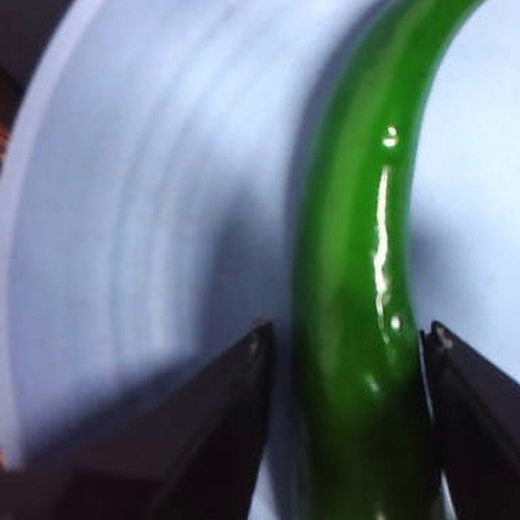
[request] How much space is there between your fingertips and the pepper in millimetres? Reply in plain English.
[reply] Around 27 mm to the pepper.
